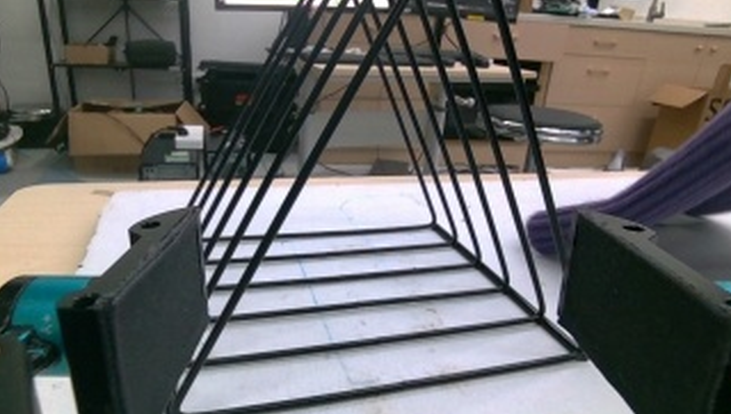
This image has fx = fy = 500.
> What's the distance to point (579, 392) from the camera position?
The depth is 22 cm.
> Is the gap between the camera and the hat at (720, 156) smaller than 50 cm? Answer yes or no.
Yes
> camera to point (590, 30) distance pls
Approximately 274 cm.
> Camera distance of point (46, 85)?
Somewhere near 270 cm.
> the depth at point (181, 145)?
Approximately 152 cm.
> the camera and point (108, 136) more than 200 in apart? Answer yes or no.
No
